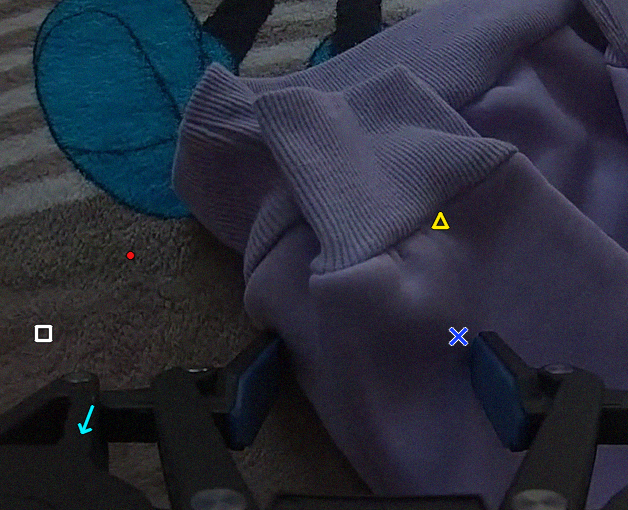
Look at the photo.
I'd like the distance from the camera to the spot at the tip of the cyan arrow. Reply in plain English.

I'd estimate 8 centimeters.

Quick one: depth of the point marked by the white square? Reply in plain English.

Looks like 16 centimeters.

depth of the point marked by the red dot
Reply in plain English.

Depth: 17 centimeters.

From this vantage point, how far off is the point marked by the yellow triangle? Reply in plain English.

Depth: 14 centimeters.

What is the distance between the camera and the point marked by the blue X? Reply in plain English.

13 centimeters or so.

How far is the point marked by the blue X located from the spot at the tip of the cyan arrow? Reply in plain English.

roughly 9 centimeters

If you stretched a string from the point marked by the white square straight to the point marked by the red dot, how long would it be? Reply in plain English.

Best guess: 4 centimeters.

